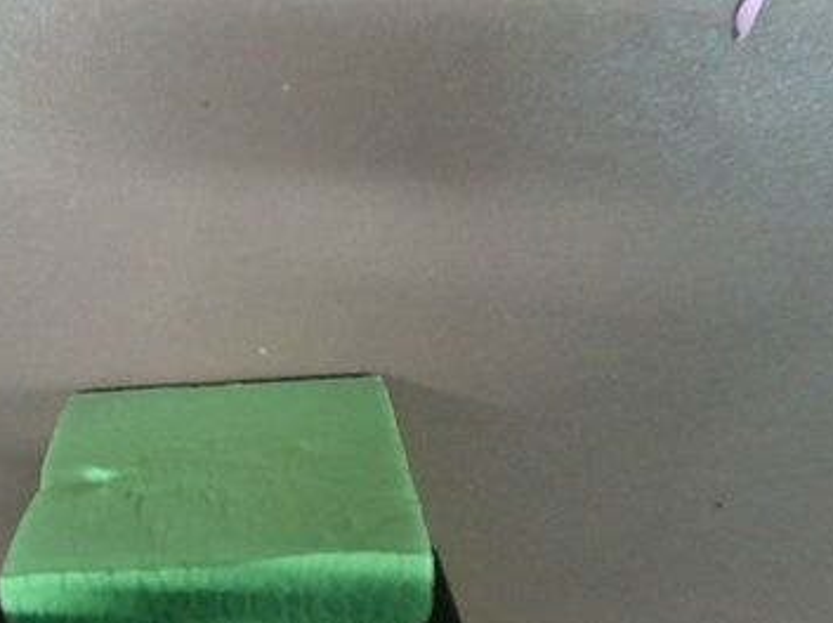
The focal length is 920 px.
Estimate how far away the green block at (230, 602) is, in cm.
12.9
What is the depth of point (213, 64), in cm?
16.4
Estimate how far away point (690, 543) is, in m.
0.19
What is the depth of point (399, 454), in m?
0.15
